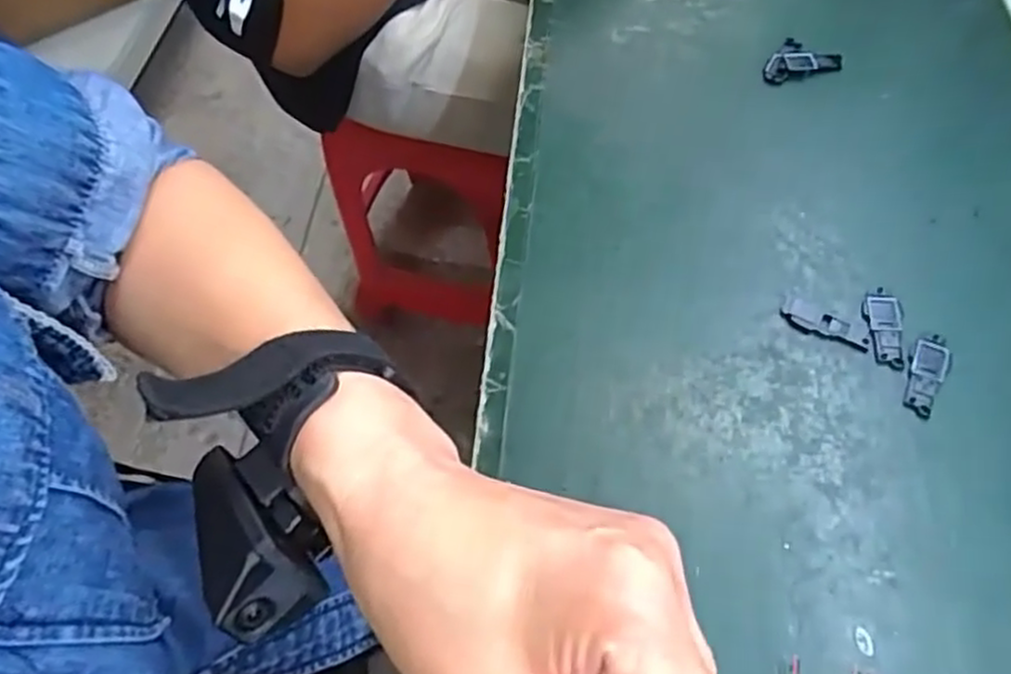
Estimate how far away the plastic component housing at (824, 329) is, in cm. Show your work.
Endpoints: (780, 307), (869, 344)
Actual size ≈ 4.4 cm
Size in pixels = sqrt((869 - 780)^2 + (344 - 307)^2) = 96 px
Focal length ≈ 740 px
Distance = focal length * actual size / size in pixels = 740 * 4.4 / 96 = 33.9 cm
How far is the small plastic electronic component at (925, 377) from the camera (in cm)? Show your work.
Endpoints: (939, 337), (911, 410)
Actual size ≈ 3.4 cm
Size in pixels = sqrt((939 - 911)^2 + (410 - 337)^2) = 78 px
Distance = focal length * actual size / size in pixels = 740 * 3.4 / 78 = 32.3 cm
